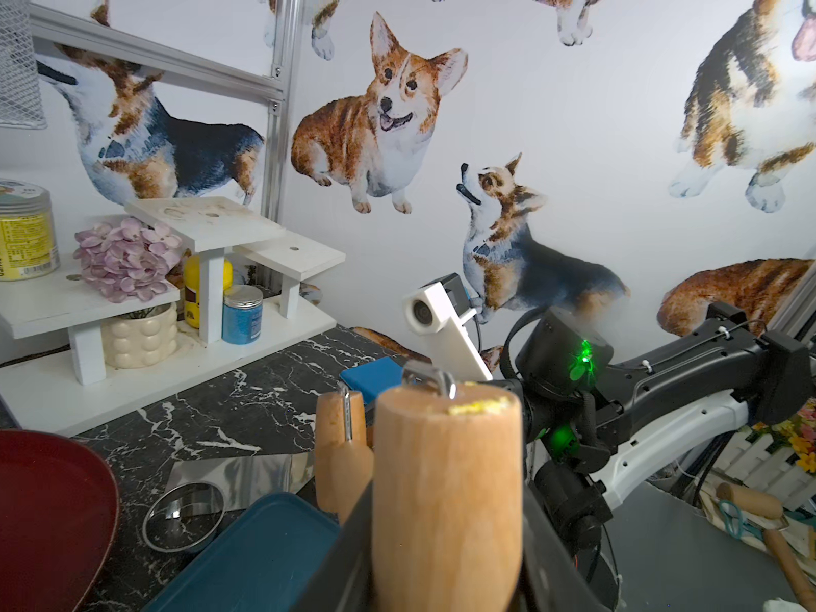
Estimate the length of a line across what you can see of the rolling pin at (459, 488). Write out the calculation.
True span ≈ 3.1 cm
Edges: (373, 487), (522, 489)
Apparent span = √((522 - 373)² + (489 - 487)²) = 149 px
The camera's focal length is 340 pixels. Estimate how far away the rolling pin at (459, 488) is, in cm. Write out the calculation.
Depth = focal length × true span / apparent span = 340 × 3.1 / 149 = 7.1 cm
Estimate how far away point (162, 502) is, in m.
0.391
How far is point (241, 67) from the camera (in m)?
0.644
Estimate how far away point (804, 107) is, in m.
0.483
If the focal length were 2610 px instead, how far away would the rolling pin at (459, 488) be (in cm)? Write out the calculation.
Depth = focal length × true span / apparent span = 2610 × 3.1 / 149 = 54.3 cm
